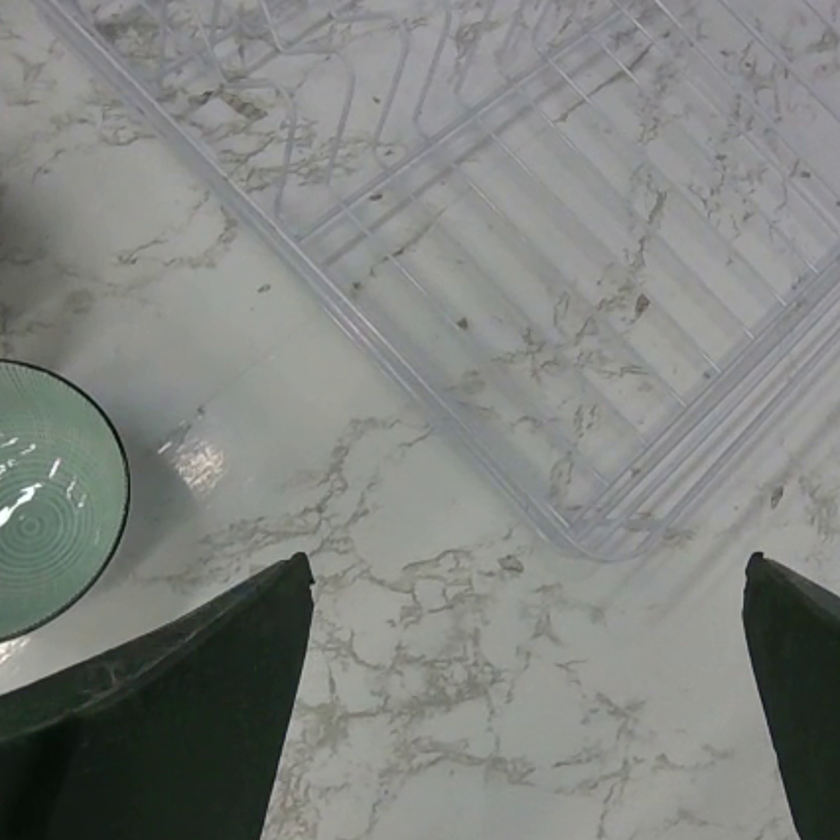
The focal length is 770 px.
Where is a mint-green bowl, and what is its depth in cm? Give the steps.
Position in the image: (18, 474)
Opposite edges: (18, 363), (18, 633)
Size in the image = 633 - 363 = 270 px
Physical size: about 10.7 cm
Depth = focal length * physical size / size in the image = 770 * 10.7 / 270 = 30.5 cm
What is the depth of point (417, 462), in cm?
38.6
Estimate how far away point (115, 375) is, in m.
0.37
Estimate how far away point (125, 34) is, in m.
0.41
